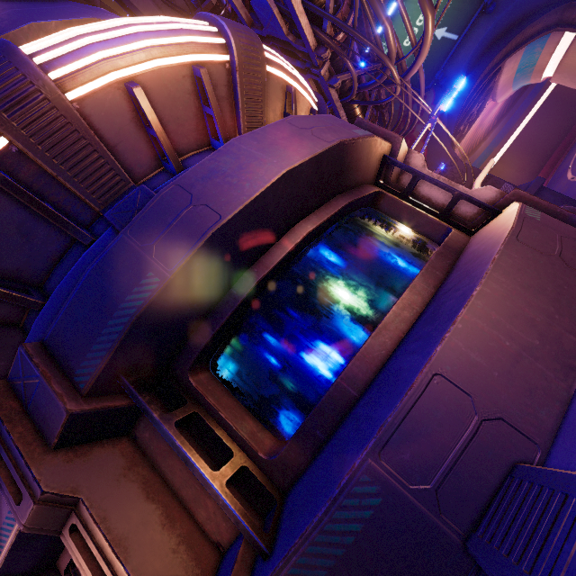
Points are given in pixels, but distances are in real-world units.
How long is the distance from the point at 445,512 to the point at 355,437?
53cm

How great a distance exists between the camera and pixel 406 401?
1.58 meters

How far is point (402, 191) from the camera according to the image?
4.03 m

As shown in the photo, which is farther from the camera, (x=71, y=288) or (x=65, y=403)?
(x=71, y=288)

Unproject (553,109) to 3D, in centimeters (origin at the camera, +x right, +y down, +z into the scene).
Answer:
(4679, -3154, 5084)

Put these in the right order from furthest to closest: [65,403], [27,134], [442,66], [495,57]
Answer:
[495,57] > [442,66] > [27,134] > [65,403]

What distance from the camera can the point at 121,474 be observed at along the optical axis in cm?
220

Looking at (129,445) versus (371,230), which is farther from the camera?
(371,230)

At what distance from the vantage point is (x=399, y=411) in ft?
5.16

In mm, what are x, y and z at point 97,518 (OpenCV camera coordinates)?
(-1242, 1507, 1880)

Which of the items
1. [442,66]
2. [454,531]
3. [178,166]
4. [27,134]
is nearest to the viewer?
[454,531]

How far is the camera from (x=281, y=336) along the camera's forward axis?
8.47ft

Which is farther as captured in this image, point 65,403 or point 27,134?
point 27,134

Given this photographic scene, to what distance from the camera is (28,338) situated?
2594 millimetres

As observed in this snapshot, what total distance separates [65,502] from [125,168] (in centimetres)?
279

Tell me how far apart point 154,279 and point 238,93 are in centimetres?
260

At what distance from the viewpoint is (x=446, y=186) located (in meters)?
3.54

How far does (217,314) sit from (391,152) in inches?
130

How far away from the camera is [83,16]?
4363mm

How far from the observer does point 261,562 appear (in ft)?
5.69

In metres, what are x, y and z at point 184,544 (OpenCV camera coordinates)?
(-0.73, 1.82, 2.05)

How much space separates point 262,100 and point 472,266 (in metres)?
3.21

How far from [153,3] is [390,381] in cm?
1079
